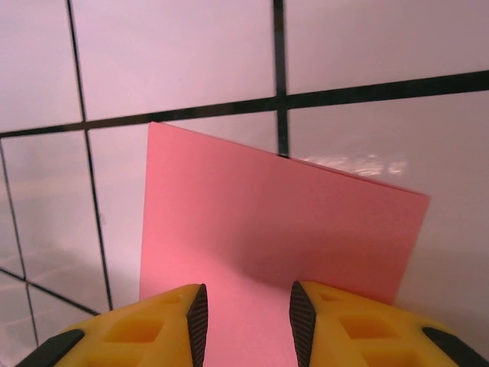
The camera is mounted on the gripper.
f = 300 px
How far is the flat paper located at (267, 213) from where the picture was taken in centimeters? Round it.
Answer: 9 cm
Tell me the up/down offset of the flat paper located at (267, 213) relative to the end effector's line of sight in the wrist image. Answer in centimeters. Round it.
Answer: up 2 cm
